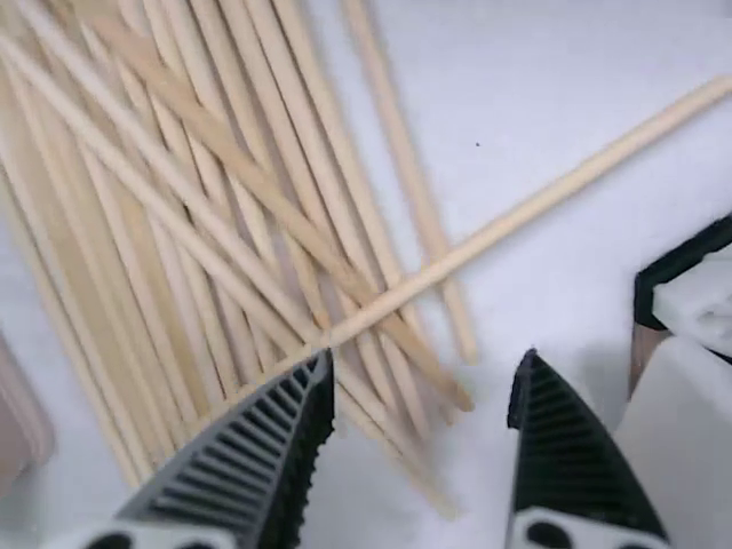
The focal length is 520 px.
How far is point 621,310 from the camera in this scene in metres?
0.162

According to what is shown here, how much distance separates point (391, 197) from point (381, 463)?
10.1 cm

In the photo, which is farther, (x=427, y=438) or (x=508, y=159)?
(x=427, y=438)

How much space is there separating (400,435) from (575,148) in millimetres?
112

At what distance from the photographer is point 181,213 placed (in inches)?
6.13

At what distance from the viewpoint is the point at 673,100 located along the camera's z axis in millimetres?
139

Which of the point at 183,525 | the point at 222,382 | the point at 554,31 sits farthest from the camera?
the point at 222,382

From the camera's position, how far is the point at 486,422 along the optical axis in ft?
0.597

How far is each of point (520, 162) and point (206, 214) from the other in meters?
0.093

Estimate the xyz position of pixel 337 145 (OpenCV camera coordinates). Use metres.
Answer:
(-0.008, -0.037, 0.146)

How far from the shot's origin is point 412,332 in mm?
167

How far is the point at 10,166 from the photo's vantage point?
151mm

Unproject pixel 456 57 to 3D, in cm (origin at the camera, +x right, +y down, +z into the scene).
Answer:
(2.4, -5.8, 13.8)

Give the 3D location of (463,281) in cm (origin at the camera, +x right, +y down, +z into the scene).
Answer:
(3.1, 0.2, 16.2)

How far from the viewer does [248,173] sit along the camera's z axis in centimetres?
14.8

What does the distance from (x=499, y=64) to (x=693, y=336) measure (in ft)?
0.298

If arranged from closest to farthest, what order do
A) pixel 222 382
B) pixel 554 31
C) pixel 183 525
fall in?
1. pixel 183 525
2. pixel 554 31
3. pixel 222 382

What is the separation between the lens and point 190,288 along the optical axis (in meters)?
0.164

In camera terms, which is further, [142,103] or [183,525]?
[142,103]

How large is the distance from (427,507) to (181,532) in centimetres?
14.3

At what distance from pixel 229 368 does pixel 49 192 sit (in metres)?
0.076

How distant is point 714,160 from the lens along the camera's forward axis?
143mm
